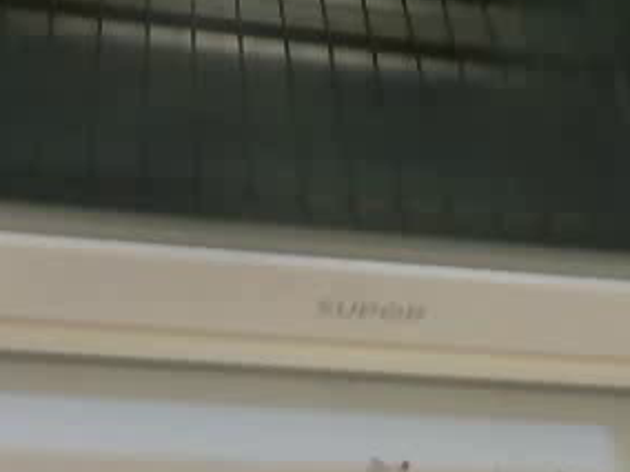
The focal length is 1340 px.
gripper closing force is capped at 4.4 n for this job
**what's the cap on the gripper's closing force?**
the closing force is capped at 4.4 n.

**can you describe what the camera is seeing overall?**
it's a close view of what looks like a cream-coloured oven or similar appliance, with a pale strip running across the frame that has small, faint lettering on it. above the strip is a dark area with thin wire-like bars near the top, and below it is a paler, whitish surface.

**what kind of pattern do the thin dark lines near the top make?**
a row of parallel bars, like a wire rack

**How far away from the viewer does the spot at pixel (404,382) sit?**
543 mm

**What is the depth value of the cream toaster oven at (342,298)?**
487 mm

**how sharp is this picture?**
it's pretty blurry, with soft edges all over.

